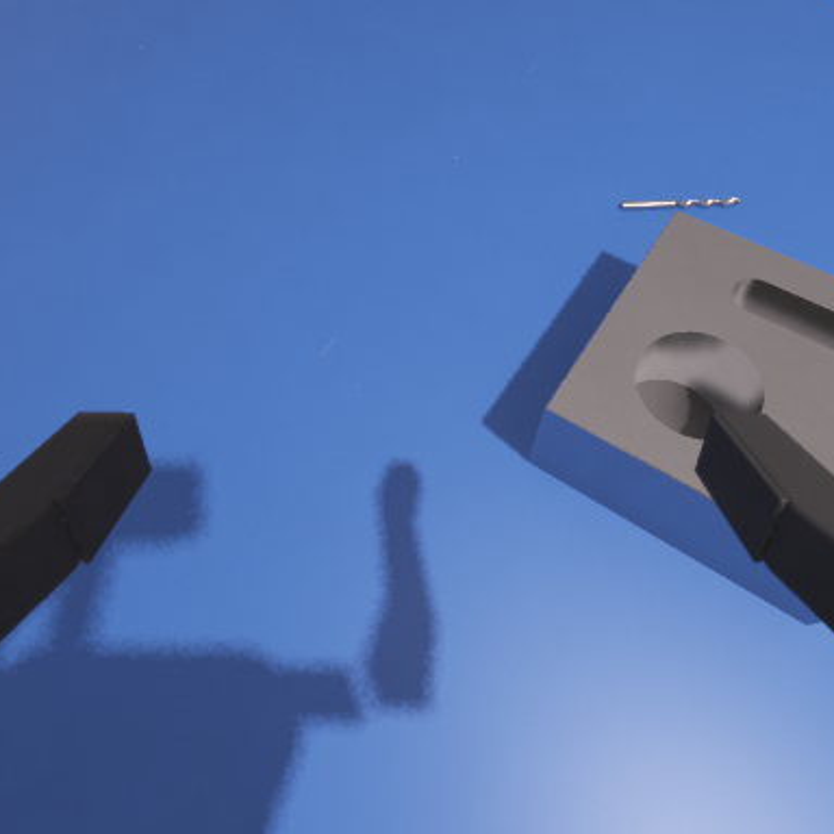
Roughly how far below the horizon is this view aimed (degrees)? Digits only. 63
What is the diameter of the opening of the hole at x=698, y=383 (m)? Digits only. 0.05
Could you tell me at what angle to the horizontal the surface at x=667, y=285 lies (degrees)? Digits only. 0
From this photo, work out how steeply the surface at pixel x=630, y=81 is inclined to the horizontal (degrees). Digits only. 0
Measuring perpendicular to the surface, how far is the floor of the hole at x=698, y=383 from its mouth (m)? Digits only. 0.04
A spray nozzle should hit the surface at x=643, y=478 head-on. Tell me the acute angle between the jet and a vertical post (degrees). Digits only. 90
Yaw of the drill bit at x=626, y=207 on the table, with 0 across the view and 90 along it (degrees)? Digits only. 0
